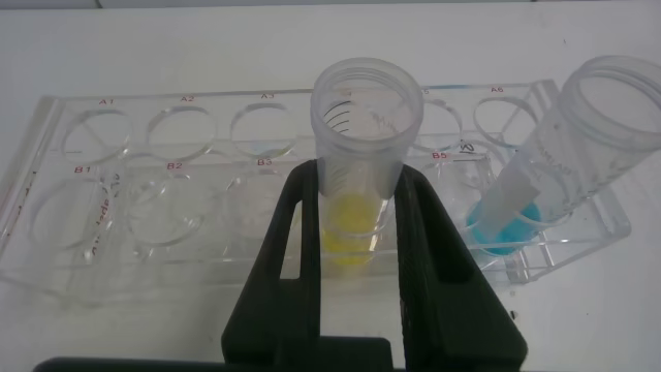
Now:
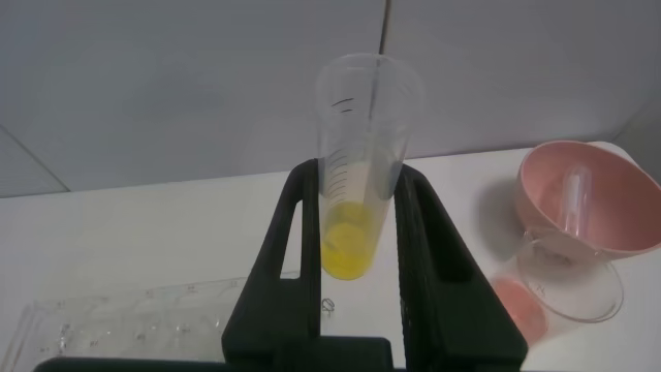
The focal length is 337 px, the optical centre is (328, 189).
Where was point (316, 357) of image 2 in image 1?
on the gripper
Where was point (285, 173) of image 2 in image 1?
[412, 6]
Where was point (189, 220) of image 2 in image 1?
[277, 55]
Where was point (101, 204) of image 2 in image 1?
[142, 28]
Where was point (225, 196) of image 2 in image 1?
[328, 29]
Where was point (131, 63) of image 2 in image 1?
out of view
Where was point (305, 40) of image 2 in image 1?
out of view
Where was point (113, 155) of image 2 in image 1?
out of view
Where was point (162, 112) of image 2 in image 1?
out of view
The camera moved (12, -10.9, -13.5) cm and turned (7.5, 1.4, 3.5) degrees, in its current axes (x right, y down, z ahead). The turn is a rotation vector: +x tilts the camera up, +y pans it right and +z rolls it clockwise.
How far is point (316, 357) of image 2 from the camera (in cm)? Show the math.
Same point in image 1: it moves with the camera, so can't triangulate
Estimated depth ≈ 6.3 cm
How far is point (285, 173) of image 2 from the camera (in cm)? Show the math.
Same point in image 1: (412, 6)
Lens distortion: small
Without the rotation = (412, 6) rotated by (-7.5, -1.4, -3.5) degrees = (389, 56)
Parallax in y = 56 − 173 = -117 px
Pixels from centre = 56 − 189 = -133 px
Depth = (focal length × move down − pixels from centre × move ahead) ÷ parallax = (337 × (-10.9) − (-133) × (-13.5)) ÷ (-117) = (-3673.3 − 1795.5) ÷ (-117) = -5468.8 ÷ (-117) = 46.7 cm
